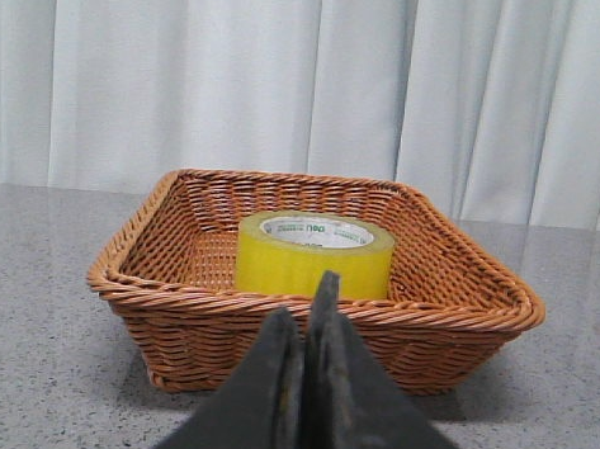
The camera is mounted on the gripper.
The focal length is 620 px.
**Question:** Depth reading at the tape at 315,251 in centimetres? Round it. Answer in JSON.
**Answer:** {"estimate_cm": 39}

**Question:** Ranking pixel 420,108 and pixel 1,288 by distance from the camera, which comes out farther? Answer in JSON.
**Answer:** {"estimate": "pixel 420,108"}

**Question:** How far apart are pixel 395,400 and the tape at 315,251 in real space, point to point in centimetres? Round it. Answer in JSON.
**Answer:** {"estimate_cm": 31}

**Question:** dist pixel 202,329 to pixel 486,128 in centimetres? Round it. Answer in JSON.
**Answer:** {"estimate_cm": 58}

